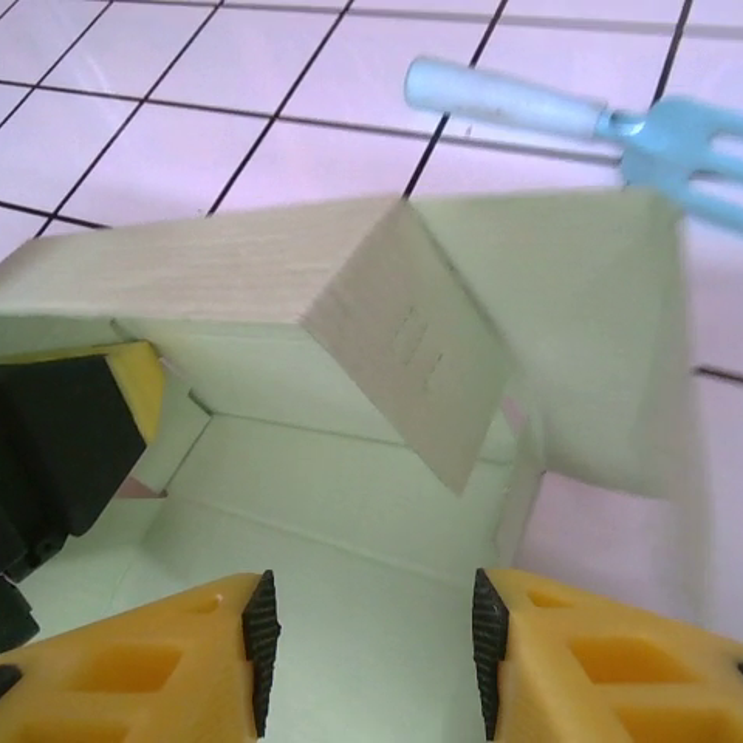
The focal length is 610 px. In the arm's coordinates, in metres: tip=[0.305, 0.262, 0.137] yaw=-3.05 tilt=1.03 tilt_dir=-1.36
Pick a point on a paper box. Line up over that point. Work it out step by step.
Paper box: pixel (386, 362)
Where the gripper would land: (448, 683)
Gap right in the picture ≈ 0.005 m, ignoring height (the point only appears left of the landing spot because of the viewpoint)
Gap up in the picture ≈ 0.039 m
Picture right, in the arm's axes = (cos(yaw), sin(yaw)) = (cos(-3.05), sin(-3.05)) = (-0.996, -0.091)
Picture up, in the arm's axes = (-sin(yaw), cos(yaw)) = (0.091, -0.996)
Move = gap right * picture right + gap up * picture up = 0.005 * (-0.996, -0.091) + 0.039 * (0.091, -0.996) = (-0.001, -0.039) m
New position = tip + move = (0.305, 0.262) + (-0.001, -0.039) = (0.304, 0.223) m
Length of the move = sqrt((-0.001)^2 + (-0.039)^2) = 0.039 m
Lined up to begin with (within 0.02 m)? 0.039 >= 0.02, so no
